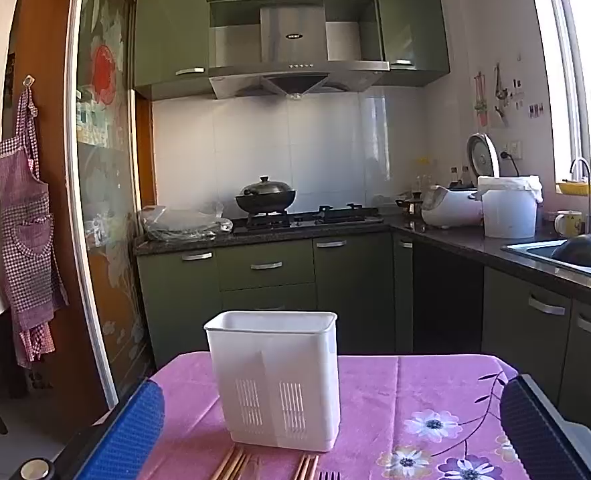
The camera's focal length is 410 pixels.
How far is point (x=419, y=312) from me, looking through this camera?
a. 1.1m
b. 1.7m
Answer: b.
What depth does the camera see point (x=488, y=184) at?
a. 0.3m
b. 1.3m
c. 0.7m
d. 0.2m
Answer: b.
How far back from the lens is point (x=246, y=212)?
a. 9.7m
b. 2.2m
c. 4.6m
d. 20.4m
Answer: b.
